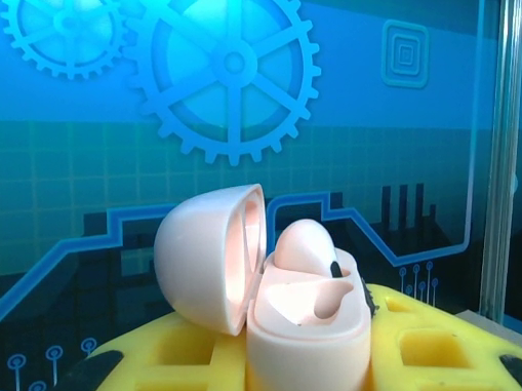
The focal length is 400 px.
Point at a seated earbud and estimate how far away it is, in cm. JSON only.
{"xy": [302, 248], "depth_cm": 8.1}
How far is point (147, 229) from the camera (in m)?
0.53
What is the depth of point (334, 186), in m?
0.67
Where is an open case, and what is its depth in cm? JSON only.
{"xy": [306, 344], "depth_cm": 5.5}
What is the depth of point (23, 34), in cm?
43.9
